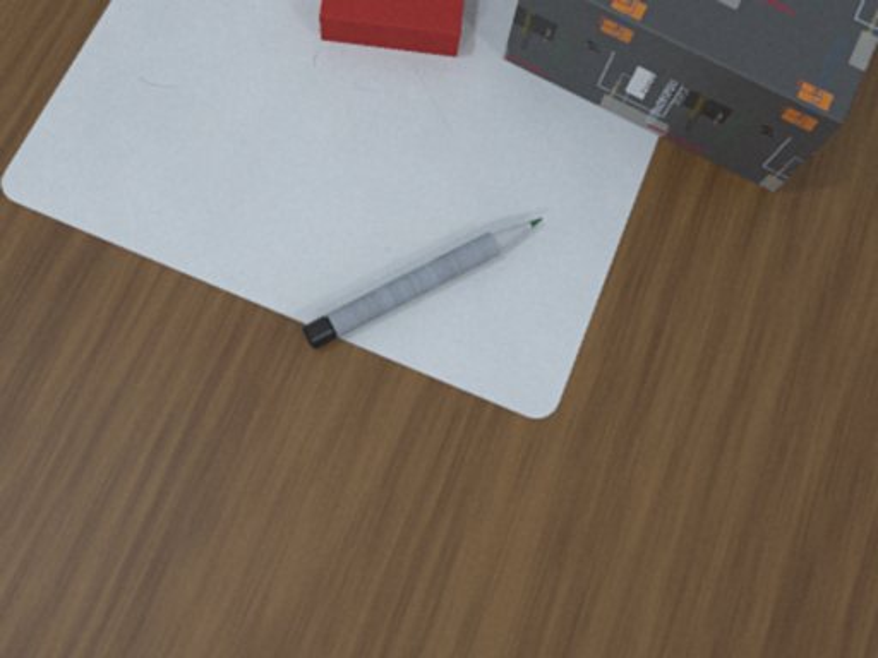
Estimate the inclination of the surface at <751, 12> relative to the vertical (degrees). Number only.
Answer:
90
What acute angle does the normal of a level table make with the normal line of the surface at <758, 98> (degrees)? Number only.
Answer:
90
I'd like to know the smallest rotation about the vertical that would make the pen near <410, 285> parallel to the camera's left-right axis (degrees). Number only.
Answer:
30
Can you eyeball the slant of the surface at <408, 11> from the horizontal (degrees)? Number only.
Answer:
0
